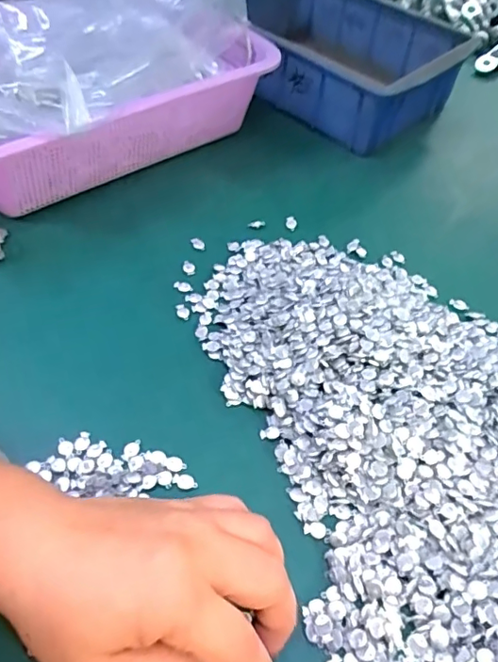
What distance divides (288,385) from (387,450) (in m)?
0.069

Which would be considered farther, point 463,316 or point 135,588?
point 463,316

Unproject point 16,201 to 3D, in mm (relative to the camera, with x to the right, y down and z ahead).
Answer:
(-175, -97, 392)

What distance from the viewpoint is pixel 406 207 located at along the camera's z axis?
0.466 metres

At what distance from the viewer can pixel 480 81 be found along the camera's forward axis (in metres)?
0.628

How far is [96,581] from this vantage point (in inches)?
7.87

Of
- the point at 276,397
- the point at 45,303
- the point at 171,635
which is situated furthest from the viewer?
the point at 45,303

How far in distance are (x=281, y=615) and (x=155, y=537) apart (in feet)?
0.212

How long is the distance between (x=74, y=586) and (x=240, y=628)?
0.221ft

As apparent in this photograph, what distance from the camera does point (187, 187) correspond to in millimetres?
474

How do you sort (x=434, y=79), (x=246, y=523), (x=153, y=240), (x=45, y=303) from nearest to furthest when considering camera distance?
(x=246, y=523)
(x=45, y=303)
(x=153, y=240)
(x=434, y=79)

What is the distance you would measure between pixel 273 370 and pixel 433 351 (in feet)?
0.329

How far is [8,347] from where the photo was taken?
35.5 centimetres

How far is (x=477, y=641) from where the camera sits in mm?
249

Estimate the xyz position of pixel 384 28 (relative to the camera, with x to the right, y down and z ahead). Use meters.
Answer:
(0.151, -0.338, 0.583)

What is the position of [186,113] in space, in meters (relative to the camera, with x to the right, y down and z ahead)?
(-0.052, -0.180, 0.431)

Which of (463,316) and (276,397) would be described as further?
(463,316)

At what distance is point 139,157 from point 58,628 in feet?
1.197

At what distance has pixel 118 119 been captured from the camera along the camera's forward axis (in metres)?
0.382

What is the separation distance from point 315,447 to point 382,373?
60 millimetres

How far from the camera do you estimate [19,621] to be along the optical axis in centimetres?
20.2

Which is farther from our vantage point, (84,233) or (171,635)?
(84,233)

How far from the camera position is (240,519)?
0.239m
